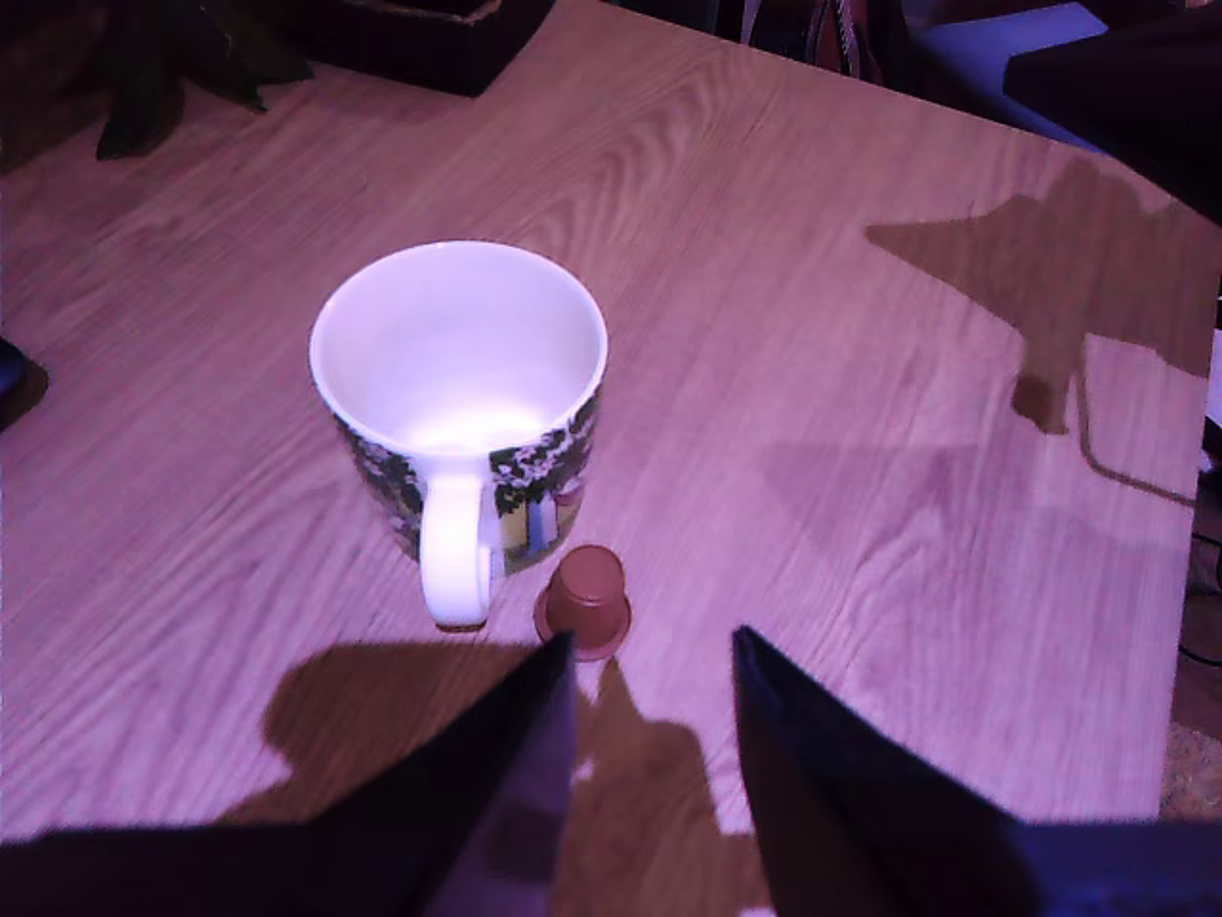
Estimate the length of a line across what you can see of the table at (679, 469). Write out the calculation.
Physical size ≈ 41.4 cm
Edges: (47, 399), (1188, 527)
Size in pixels = sqrt((1188 - 47)^2 + (527 - 399)^2) = 1148 px
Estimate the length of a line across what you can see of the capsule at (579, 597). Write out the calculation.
Physical size ≈ 3.0 cm
Edges: (549, 581), (630, 624)
Size in pixels = sqrt((630 - 549)^2 + (624 - 581)^2) = 92 px
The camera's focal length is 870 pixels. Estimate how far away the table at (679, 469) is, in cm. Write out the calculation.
Depth = focal length * physical size / size in pixels = 870 * 41.4 / 1148 = 31.4 cm
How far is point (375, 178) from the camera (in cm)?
40.5
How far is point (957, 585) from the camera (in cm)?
29.2
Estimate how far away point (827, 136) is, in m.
0.441
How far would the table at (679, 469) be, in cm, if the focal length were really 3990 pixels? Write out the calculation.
Depth = focal length * physical size / size in pixels = 3990 * 41.4 / 1148 = 143.9 cm
